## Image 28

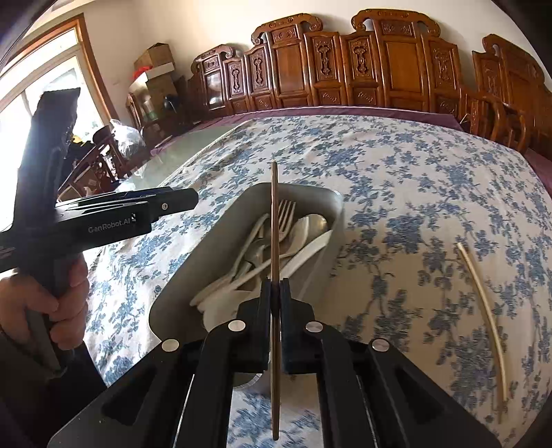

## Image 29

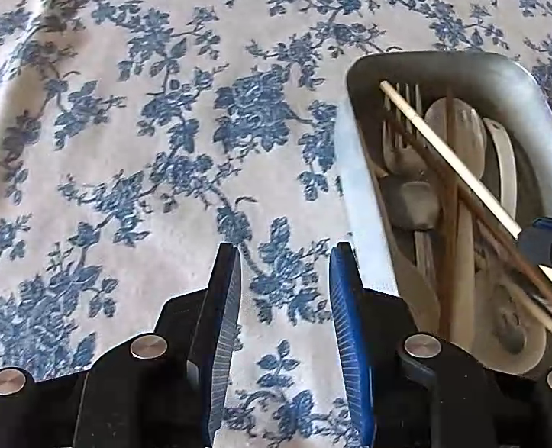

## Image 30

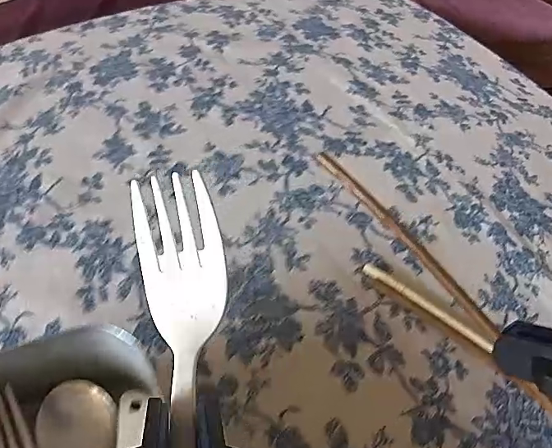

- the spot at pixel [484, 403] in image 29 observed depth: 6.9 cm.
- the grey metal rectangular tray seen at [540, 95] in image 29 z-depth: 23.8 cm.
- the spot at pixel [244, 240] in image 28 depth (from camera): 26.4 cm.
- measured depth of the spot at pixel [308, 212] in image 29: 26.1 cm.
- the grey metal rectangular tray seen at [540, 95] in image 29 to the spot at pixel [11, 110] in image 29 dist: 34.0 cm.
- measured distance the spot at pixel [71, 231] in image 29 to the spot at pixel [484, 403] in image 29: 23.5 cm.
